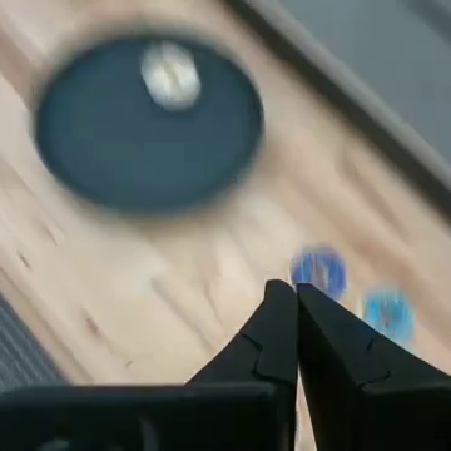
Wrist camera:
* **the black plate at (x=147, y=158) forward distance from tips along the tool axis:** 26.3 centimeters
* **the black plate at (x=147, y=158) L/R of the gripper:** Left
